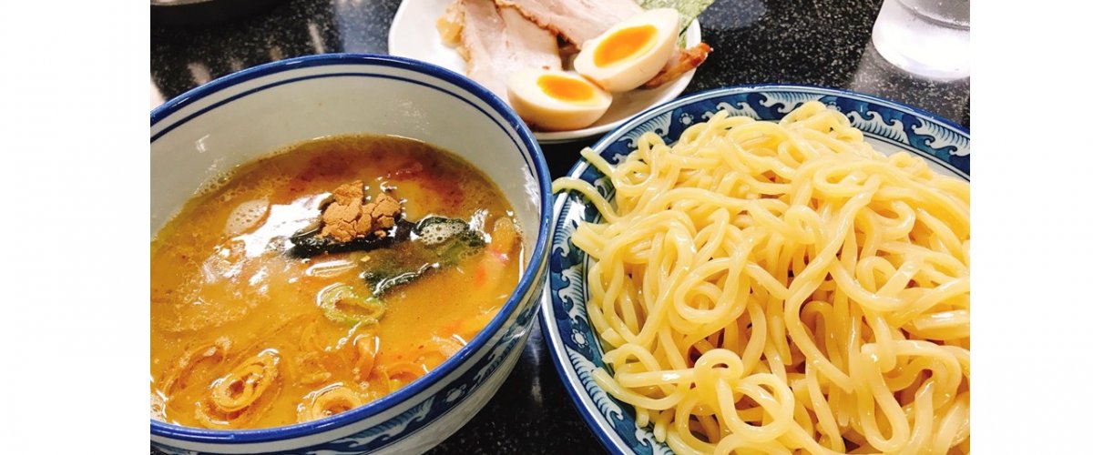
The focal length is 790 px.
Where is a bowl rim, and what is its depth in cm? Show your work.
Pixel: (464, 350)
Endpoints: (307, 436), (422, 62)
Size in the image = √((422 − 307)² + (436 − 62)²) = 391 px
True size ≈ 13.1 cm
Distance = focal length × true size / size in the image = 790 × 13.1 / 391 = 26.5 cm
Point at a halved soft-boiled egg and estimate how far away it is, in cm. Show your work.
Pixel: (556, 99)
Endpoints: (508, 91), (607, 108)
Size in the image = √((607 − 508)² + (108 − 91)²) = 100 px
True size ≈ 6.1 cm
Distance = focal length × true size / size in the image = 790 × 6.1 / 100 = 48.2 cm
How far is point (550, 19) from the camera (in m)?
0.59
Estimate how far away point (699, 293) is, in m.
0.35
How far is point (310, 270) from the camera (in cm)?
33.7
